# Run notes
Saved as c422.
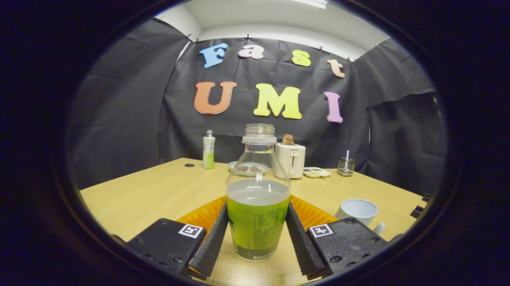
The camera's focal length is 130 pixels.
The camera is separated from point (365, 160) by 0.875 meters.
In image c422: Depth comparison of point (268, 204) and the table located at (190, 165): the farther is the table located at (190, 165).
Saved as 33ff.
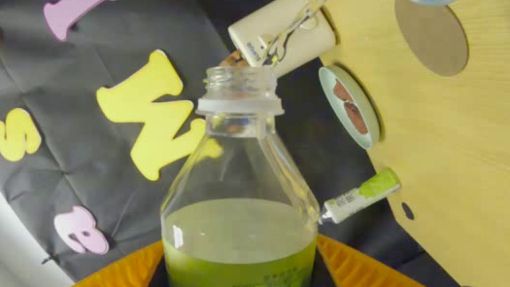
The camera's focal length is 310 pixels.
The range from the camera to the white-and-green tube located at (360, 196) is 0.637 meters.
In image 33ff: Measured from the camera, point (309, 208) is 0.115 meters away.
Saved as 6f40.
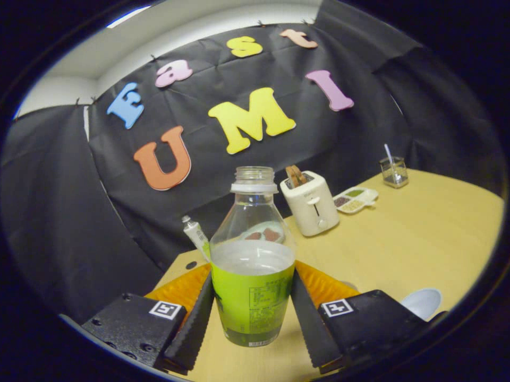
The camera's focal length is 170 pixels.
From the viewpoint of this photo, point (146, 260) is 0.723 meters away.
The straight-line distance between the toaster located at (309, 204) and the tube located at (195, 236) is 0.380 meters.
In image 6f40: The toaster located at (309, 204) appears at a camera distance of 0.442 meters.
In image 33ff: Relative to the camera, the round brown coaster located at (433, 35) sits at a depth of 0.274 meters.
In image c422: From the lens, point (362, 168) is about 0.881 meters away.
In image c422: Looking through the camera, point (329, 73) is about 0.890 meters away.
